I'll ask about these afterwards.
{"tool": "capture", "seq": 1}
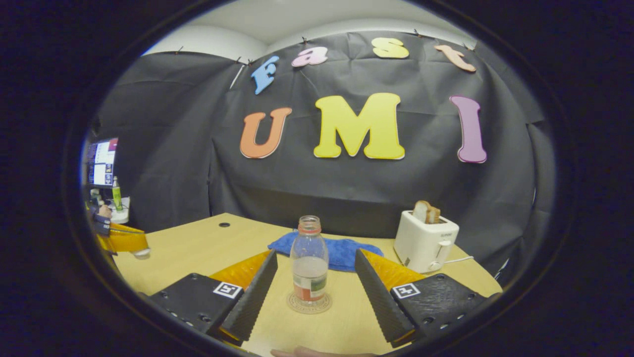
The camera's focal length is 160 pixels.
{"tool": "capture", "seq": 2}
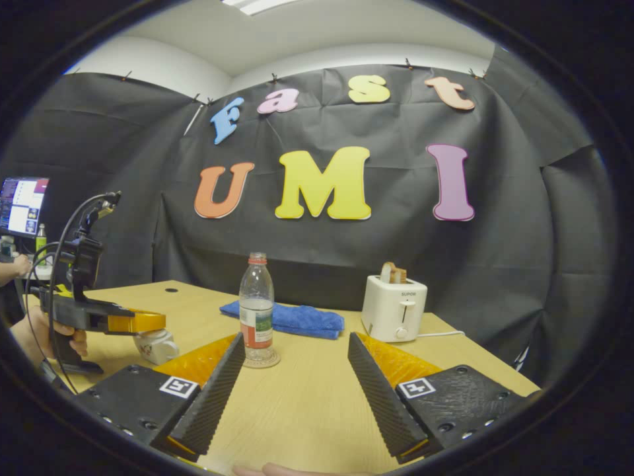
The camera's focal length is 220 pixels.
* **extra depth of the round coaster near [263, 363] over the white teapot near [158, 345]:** 3.8 inches
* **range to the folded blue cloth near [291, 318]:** 20.9 inches
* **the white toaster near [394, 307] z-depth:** 18.0 inches
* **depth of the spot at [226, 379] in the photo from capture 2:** 3.2 inches
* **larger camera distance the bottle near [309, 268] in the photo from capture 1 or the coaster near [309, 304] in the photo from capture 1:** The coaster
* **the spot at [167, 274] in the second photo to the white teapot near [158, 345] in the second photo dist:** 32.4 inches
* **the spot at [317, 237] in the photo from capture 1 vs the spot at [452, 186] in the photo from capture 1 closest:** The spot at [317, 237] in the photo from capture 1
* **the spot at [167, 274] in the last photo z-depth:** 34.8 inches
